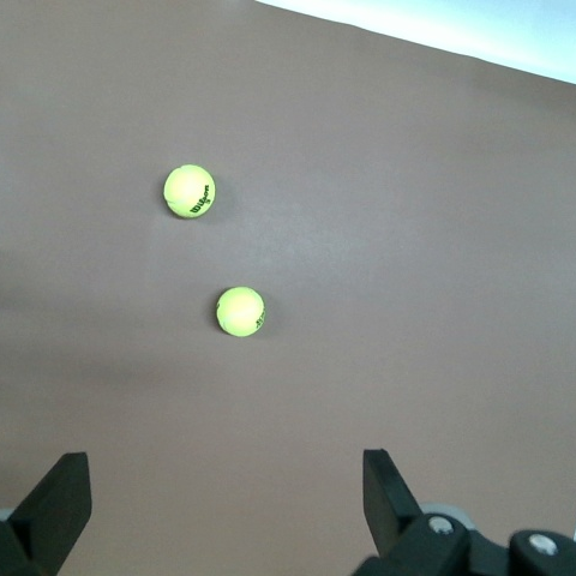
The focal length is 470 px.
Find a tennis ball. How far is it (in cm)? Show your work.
Location: (239, 305)
Endpoints: (240, 287), (240, 336)
Apparent span = 336 - 287 = 49 px
True span ~ 6.6 cm
Depth = focal length * true span / apparent span = 470 * 6.6 / 49 = 63.3 cm
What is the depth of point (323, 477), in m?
0.711
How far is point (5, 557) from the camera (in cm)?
9.6
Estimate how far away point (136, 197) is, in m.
0.648
